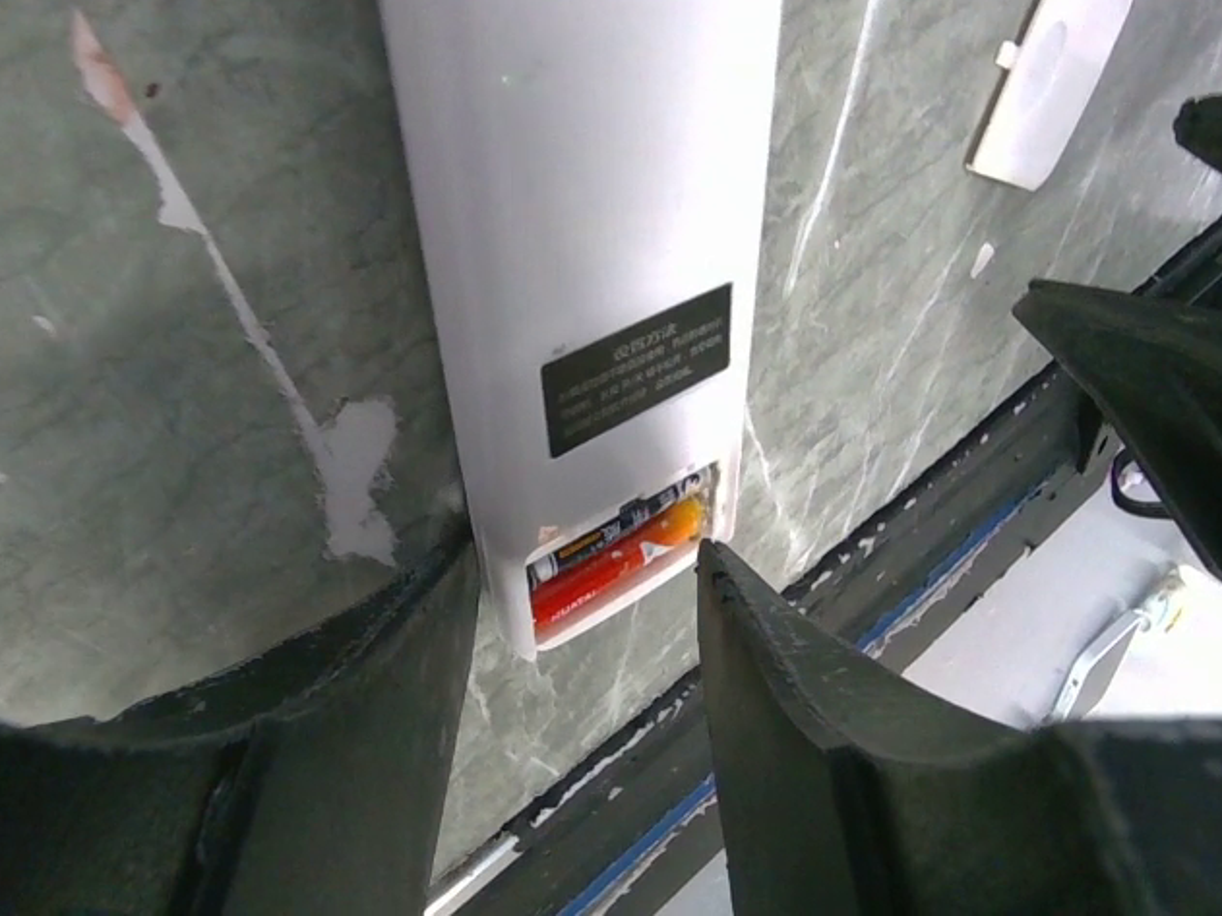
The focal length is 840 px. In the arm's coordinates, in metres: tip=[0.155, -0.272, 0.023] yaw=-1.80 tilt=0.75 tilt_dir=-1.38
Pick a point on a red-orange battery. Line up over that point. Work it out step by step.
Red-orange battery: at (669, 529)
Where the gripper would land: (583, 554)
Gap right in the image ≈ 0.021 m
Gap up in the image ≈ -0.004 m
Image right, in the arm's axes = (cos(yaw), sin(yaw)) = (cos(-1.80), sin(-1.80)) = (-0.227, -0.974)
Image up, in the arm's axes = (-sin(yaw), cos(yaw)) = (0.974, -0.227)
Move = gap right · image right + gap up · image up = 0.021 · (-0.227, -0.974) + (-0.004) · (0.974, -0.227) = (-0.009, -0.020) m
Goal = tip + move = (0.155, -0.272) + (-0.009, -0.020) = (0.146, -0.292) m
Length of the move = √((-0.009)² + (-0.020)²) = 0.022 m
Lined up already (within 0.02 m)? 0.022 ≥ 0.02, so no
